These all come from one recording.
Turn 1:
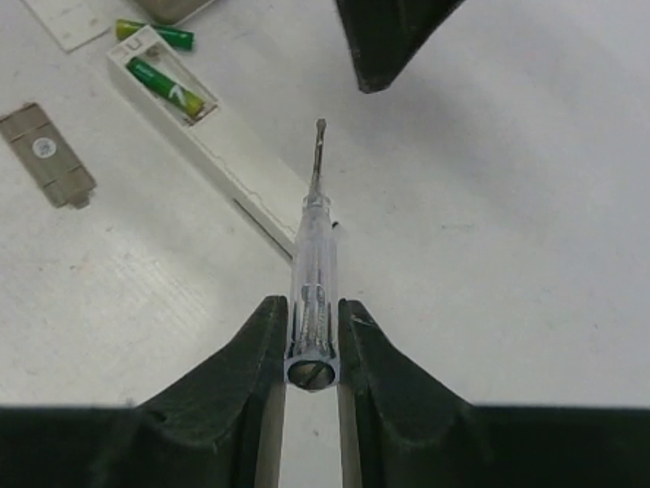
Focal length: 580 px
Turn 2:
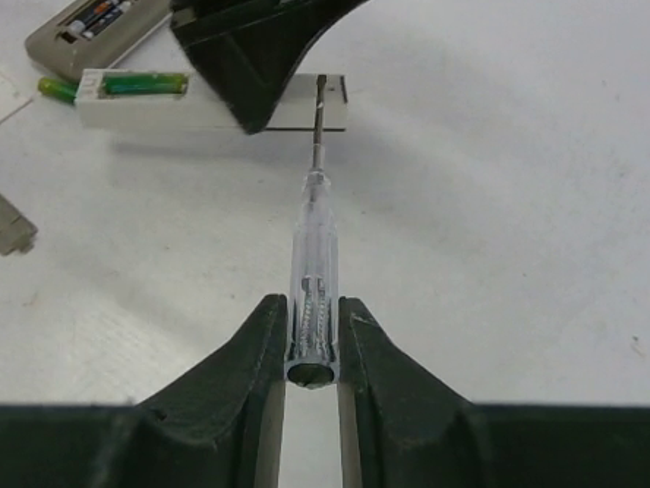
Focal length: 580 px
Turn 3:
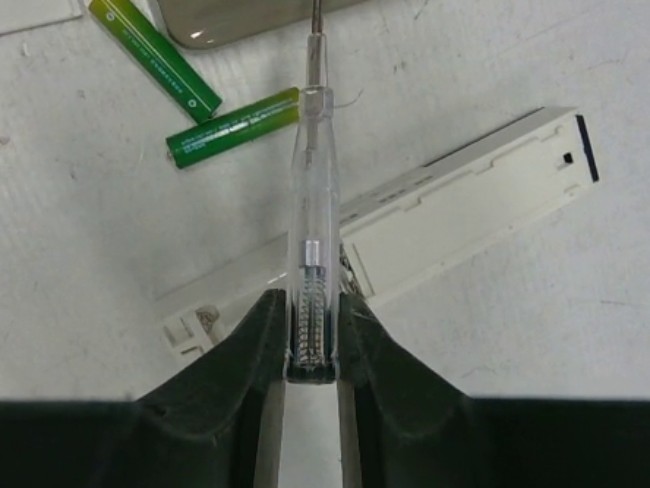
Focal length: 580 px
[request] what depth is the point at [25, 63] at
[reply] About 15.7 cm.
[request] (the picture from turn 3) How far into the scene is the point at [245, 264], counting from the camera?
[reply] About 17.7 cm.
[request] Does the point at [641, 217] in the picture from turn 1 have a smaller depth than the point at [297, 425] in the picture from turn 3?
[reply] No.
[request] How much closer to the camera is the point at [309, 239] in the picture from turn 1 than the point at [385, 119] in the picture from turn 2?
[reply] 27.3 cm.
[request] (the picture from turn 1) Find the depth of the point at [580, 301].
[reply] About 36.8 cm.
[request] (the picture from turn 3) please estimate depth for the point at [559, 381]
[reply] About 23.7 cm.
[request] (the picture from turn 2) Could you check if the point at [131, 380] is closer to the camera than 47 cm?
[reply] Yes.
